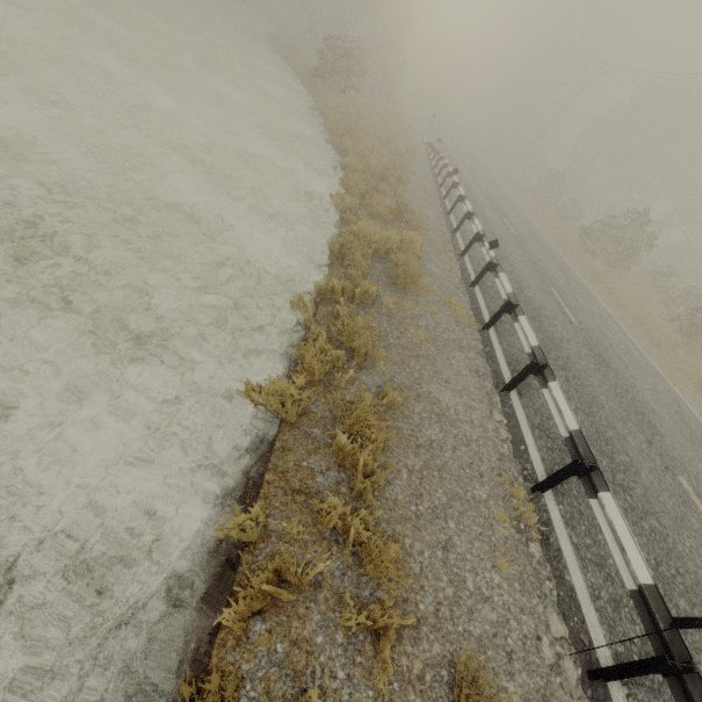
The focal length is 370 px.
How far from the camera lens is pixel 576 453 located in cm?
529

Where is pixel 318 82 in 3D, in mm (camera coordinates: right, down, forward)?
(-2001, -16301, 22365)

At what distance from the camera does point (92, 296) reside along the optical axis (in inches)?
197

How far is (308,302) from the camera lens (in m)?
5.86

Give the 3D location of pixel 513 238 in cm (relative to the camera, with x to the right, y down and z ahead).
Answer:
(703, -489, 1619)

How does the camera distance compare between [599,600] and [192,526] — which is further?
[599,600]

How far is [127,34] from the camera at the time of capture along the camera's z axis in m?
15.0

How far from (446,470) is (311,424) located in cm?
190

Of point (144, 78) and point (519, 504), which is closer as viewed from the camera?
point (519, 504)

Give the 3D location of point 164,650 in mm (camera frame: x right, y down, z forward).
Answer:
(-1403, 2242, 2781)

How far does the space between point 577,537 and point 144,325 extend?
21.0 feet

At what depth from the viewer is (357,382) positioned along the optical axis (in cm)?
538

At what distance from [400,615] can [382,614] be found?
10.9 inches

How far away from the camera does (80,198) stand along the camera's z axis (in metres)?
6.42

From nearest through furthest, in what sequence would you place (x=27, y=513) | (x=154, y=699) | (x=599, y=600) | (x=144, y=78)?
(x=154, y=699) → (x=27, y=513) → (x=599, y=600) → (x=144, y=78)

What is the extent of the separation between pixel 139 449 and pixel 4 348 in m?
1.92

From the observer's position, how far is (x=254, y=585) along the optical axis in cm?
292

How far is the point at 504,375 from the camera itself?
720 cm

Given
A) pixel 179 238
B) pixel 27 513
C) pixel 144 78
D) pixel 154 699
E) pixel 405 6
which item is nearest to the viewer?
pixel 154 699

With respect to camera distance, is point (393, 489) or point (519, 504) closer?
point (393, 489)

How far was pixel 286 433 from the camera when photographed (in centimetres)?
440

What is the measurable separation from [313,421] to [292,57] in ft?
110
